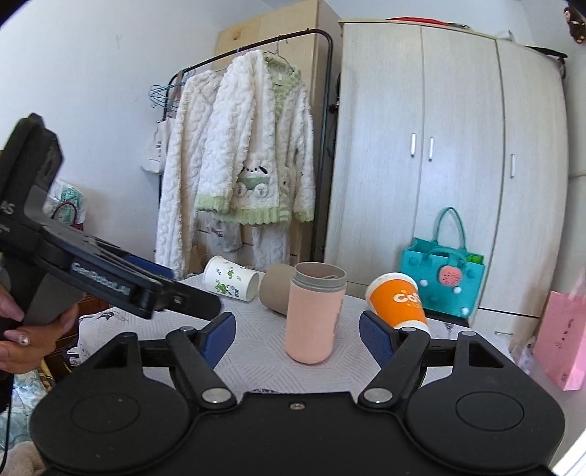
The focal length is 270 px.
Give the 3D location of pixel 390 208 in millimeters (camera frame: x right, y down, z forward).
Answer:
(374, -181, 1012)

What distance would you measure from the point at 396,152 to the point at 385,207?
224mm

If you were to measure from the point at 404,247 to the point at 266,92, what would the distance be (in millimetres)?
769

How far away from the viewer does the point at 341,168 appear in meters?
1.06

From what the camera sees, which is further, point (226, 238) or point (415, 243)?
point (226, 238)

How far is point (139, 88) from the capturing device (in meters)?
1.10

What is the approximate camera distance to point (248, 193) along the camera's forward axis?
870mm

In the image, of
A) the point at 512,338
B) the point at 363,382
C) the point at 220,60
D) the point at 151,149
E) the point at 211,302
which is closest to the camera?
the point at 211,302

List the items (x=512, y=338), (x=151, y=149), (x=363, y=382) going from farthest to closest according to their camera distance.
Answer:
1. (x=151, y=149)
2. (x=512, y=338)
3. (x=363, y=382)

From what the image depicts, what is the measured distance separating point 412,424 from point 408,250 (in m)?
0.86

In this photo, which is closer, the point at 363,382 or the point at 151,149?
the point at 363,382

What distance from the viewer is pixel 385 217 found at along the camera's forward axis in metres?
1.03

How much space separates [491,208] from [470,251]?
19.3cm

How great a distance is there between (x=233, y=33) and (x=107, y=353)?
193.3cm

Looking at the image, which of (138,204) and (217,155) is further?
(138,204)

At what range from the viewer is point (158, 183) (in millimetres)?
1407

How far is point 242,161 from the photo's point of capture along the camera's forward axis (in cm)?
80.2

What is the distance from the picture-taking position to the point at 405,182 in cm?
96.8

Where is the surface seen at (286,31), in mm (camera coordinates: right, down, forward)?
(-46, -1187, 1089)

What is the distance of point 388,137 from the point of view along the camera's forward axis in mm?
956

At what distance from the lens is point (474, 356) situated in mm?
71

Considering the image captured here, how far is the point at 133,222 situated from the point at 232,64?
102.2cm

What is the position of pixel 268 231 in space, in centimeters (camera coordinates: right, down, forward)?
(-11.8, -10.2, 119.8)
